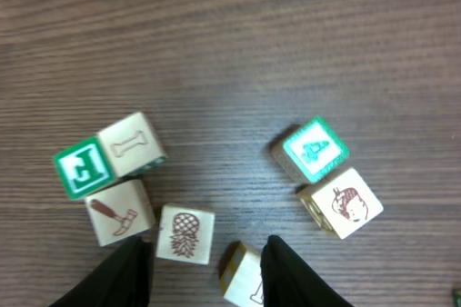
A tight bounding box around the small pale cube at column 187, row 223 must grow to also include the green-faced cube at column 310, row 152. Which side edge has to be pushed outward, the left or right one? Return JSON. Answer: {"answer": "right"}
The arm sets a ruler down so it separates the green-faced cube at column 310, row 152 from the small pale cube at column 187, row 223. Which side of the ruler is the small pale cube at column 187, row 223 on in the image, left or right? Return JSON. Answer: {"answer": "left"}
